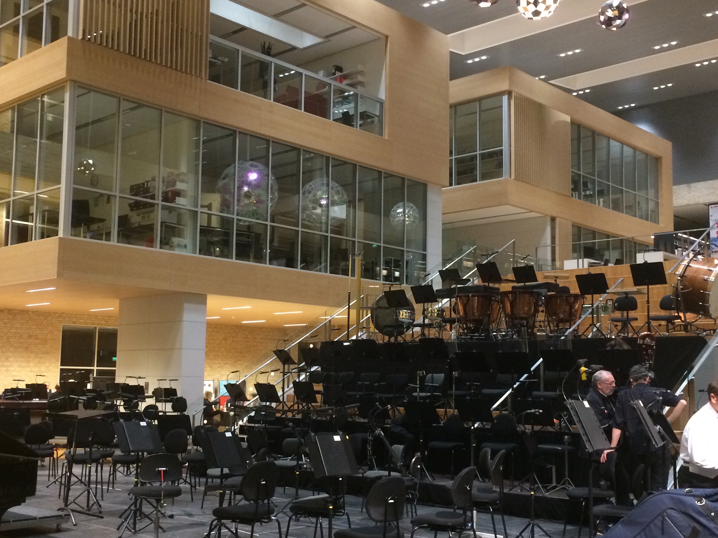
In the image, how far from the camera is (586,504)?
837 cm

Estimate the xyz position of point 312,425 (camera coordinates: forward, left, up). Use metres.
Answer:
(12.18, 0.68, -2.30)

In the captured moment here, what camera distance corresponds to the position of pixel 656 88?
1179 inches

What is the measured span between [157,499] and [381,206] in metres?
13.1

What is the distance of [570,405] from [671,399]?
1393 millimetres

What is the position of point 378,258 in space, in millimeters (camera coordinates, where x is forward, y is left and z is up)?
(19951, -476, 239)

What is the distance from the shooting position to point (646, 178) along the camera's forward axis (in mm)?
29793

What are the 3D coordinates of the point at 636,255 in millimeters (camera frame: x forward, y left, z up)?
(20120, -6703, 319)

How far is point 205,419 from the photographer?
45.6 ft

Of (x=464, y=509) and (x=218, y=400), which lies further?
(x=218, y=400)

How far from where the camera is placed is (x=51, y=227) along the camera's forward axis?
14779 millimetres

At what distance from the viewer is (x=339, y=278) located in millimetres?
18985

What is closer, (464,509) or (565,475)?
(464,509)

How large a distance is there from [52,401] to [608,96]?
23596 millimetres

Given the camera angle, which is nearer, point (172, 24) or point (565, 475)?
point (565, 475)

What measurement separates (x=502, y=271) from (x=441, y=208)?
4684 mm

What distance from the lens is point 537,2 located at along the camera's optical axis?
10.6 metres

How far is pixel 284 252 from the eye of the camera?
59.3 ft

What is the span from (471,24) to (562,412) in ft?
54.4

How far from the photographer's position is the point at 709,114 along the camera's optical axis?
30.7 meters

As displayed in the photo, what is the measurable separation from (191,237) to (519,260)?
758 cm

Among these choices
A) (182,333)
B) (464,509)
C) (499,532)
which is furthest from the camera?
(182,333)

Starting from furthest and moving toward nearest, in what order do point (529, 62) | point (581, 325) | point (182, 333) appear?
point (529, 62) > point (182, 333) > point (581, 325)
